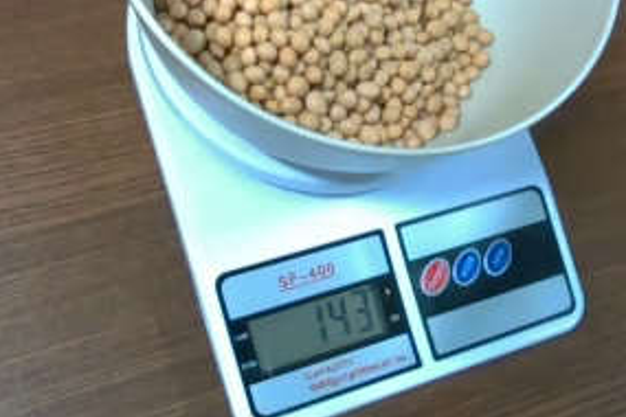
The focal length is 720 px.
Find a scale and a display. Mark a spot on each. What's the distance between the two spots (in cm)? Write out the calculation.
Scale: pixel (376, 282), depth: about 27.4 cm
Display: pixel (337, 321), depth: about 26.9 cm
Offset in the image plane: about 2.1 cm
Depth offset = 27.4 - 26.9 = 0.5 cm
Straight-line distance = sqrt(offset in the image plane^2 + depth offset^2) = sqrt(2.1^2 + 0.5^2) = 2.2 cm
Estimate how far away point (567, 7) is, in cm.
24.7
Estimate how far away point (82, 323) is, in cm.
26.4
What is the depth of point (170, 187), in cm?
26.4
